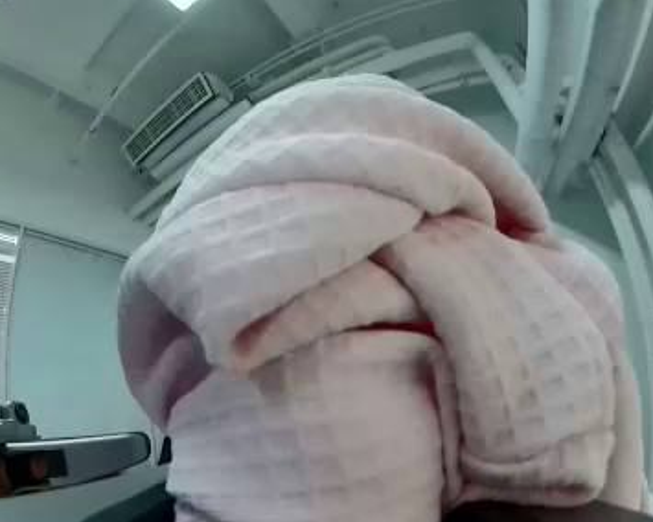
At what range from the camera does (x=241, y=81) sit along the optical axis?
168.1 centimetres

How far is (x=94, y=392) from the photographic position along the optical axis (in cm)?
136.2

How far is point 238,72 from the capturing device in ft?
5.595

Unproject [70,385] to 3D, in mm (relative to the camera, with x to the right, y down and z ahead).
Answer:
(-1619, 703, 1236)

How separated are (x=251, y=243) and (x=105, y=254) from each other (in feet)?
7.642

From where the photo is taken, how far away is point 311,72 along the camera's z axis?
1.552 meters

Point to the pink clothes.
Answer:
[354,401]

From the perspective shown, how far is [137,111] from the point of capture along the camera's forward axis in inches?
73.81

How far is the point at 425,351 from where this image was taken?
0.197 ft

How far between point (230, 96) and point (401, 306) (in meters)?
1.955

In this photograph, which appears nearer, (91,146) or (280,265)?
(280,265)

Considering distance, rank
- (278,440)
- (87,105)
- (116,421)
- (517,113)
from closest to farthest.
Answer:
(278,440) → (517,113) → (116,421) → (87,105)

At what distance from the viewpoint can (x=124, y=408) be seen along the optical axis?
1515 millimetres

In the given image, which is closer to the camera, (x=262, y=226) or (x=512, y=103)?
(x=262, y=226)

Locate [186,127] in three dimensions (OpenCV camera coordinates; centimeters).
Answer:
(-86.6, -88.0, 163.5)

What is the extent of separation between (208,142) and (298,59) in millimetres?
753

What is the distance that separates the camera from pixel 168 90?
180.3 centimetres

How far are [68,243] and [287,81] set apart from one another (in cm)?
175.0
